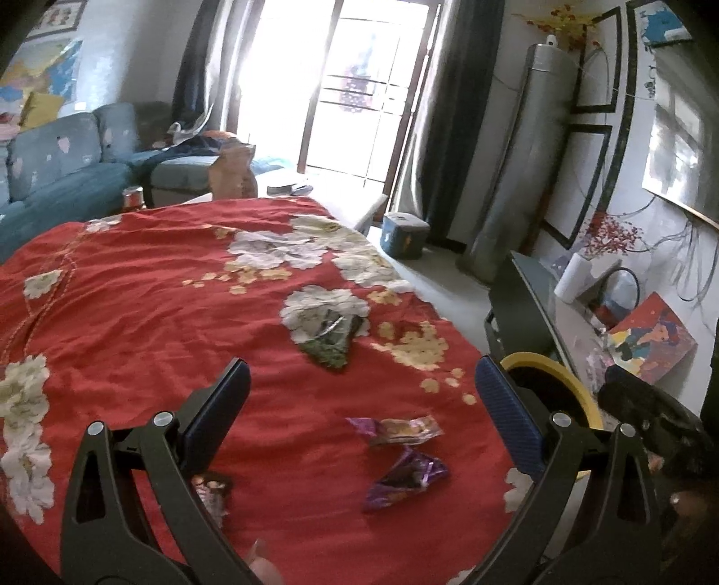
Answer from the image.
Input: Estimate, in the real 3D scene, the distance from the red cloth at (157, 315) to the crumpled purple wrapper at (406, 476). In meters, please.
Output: ~0.305 meters
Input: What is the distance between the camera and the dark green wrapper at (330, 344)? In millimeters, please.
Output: ~280 millimeters
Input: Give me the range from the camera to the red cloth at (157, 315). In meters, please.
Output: ~0.258 meters
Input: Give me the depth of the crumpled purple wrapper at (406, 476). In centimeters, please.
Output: ~16.9 centimeters
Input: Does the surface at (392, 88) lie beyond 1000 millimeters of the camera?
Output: yes
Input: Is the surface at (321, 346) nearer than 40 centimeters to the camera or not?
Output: yes
